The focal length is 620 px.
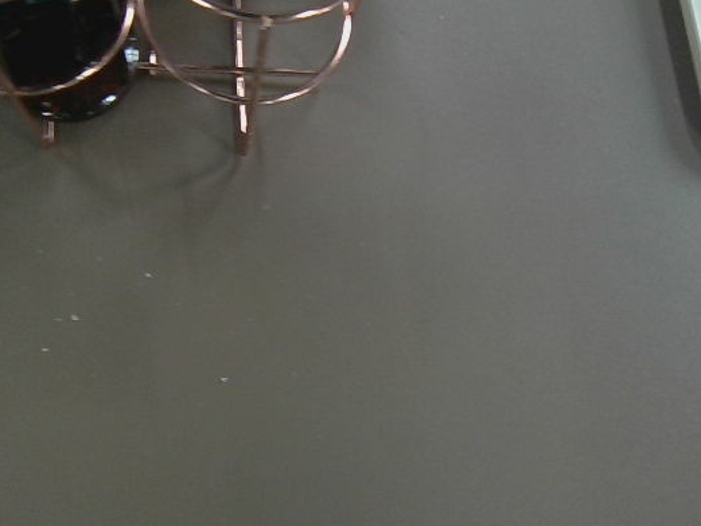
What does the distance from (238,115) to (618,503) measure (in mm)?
272

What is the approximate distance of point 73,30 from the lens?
0.706 feet

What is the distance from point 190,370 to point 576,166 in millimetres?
232

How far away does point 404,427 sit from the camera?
11.74 inches

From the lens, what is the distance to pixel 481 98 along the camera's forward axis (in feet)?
1.126

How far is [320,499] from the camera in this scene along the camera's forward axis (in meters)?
0.283

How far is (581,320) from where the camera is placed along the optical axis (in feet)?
1.088

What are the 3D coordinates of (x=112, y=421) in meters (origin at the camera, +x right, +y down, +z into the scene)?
(-0.104, 0.069, 0.268)

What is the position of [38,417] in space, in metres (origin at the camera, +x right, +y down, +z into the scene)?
(-0.133, 0.066, 0.261)

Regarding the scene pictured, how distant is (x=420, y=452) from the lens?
29.8cm

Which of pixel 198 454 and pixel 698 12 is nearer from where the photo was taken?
pixel 198 454

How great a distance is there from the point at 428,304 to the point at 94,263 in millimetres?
160

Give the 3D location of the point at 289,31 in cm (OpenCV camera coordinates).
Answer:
(-3.1, -12.0, 32.4)

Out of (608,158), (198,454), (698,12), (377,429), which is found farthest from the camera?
(698,12)

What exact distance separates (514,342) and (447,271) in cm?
5.0

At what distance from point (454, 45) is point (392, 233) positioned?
11.5 cm

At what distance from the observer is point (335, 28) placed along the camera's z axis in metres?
0.330

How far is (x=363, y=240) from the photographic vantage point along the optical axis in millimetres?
312

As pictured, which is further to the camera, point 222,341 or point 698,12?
point 698,12

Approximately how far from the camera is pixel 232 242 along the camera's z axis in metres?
0.296

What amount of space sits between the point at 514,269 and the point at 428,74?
0.114 meters

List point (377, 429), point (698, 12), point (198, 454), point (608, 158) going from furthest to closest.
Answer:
point (698, 12)
point (608, 158)
point (377, 429)
point (198, 454)
